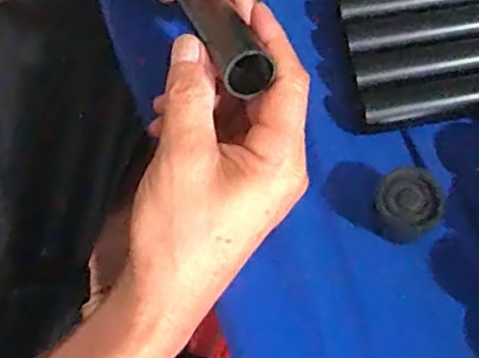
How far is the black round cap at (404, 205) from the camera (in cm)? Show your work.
Opposite edges: (407, 167), (407, 243)
Physical size: about 4.1 cm
Size in the image = 243 - 167 = 76 px
Focal length: about 610 px
Depth = focal length * physical size / size in the image = 610 * 4.1 / 76 = 32.9 cm
